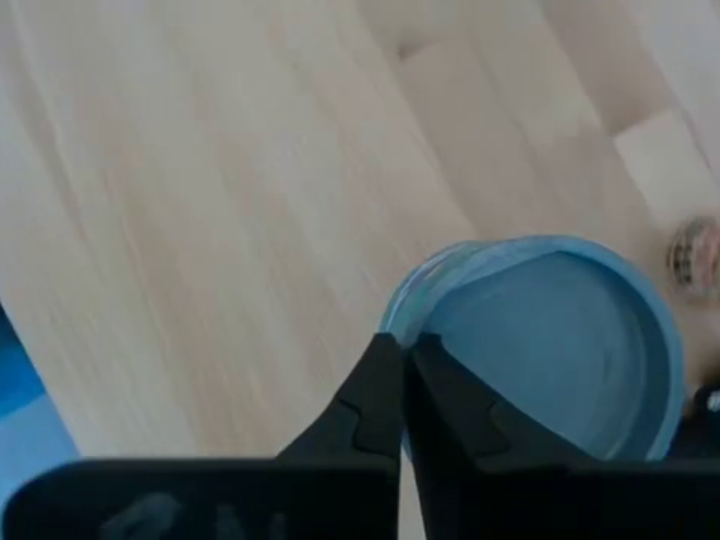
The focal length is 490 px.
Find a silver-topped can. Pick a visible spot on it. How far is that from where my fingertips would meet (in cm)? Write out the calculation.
Where the fingertips would meet: pixel (406, 350), depth ≈ 10.9 cm
Silver-topped can: pixel (549, 360), depth ≈ 12.3 cm
Ahead = object depth - fingertip depth = 12.3 - 10.9 = 1.4 cm
Right of the fingertips ≈ 3.8 cm
Down from the fingertips ≈ 0.5 cm
Total distance = sqrt(ahead^2 + right^2 + down^2) = sqrt(1.4^2 + 3.8^2 + 0.5^2) = 4.1 cm
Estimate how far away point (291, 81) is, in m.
0.194
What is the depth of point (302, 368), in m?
0.202
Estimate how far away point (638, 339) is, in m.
0.125
